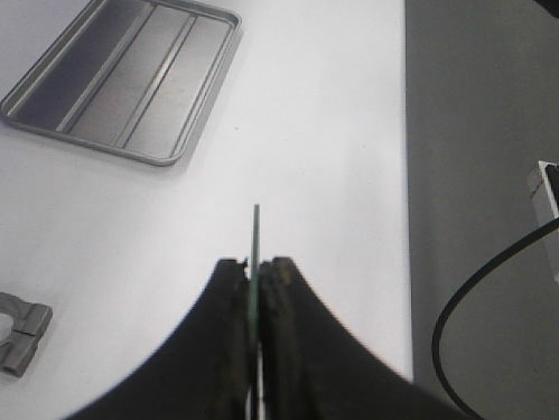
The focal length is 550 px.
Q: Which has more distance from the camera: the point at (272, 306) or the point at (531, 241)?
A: Ranking the point at (531, 241) and the point at (272, 306) by depth, the farther comes out as the point at (531, 241).
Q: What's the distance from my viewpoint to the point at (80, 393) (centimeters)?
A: From the look of it, the point at (80, 393) is 30 centimetres from the camera.
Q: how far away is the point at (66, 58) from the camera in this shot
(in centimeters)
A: Measured from the camera, the point at (66, 58) is 47 centimetres away.
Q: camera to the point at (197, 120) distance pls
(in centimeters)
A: The picture puts the point at (197, 120) at a depth of 46 centimetres.
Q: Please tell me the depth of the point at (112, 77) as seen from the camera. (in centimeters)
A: In camera coordinates, the point at (112, 77) has a depth of 47 centimetres.
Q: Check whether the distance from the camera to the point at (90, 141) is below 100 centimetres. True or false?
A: true
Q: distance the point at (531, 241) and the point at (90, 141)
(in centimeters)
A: As the crow flies, the point at (531, 241) to the point at (90, 141) is 33 centimetres.
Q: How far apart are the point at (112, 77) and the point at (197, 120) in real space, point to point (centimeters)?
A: In the real scene, the point at (112, 77) and the point at (197, 120) are separated by 9 centimetres, point to point.
